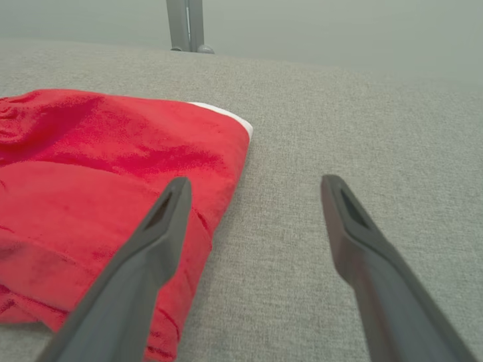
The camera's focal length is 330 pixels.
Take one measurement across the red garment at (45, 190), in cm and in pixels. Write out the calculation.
Real span ~ 13.2 cm
Endpoints: (15, 322), (69, 90)
Span in the image = sqrt((69 - 15)**2 + (322 - 90)**2) = 238 px
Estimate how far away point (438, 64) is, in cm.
65.4
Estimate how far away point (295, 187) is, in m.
0.231
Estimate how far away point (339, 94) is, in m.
0.330
